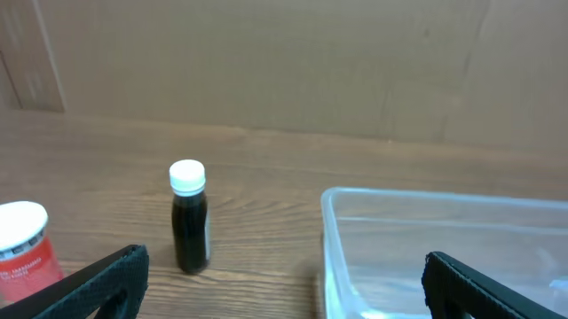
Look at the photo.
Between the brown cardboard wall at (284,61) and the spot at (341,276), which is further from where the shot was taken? That would be the brown cardboard wall at (284,61).
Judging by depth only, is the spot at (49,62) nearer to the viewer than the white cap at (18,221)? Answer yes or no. no
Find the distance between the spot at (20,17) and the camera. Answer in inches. About 20.4 inches from the camera.
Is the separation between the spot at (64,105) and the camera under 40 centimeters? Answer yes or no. no
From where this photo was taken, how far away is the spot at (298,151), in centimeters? 54.3 centimeters from the camera.
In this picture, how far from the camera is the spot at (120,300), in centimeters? I'd estimate 8.2 centimeters.
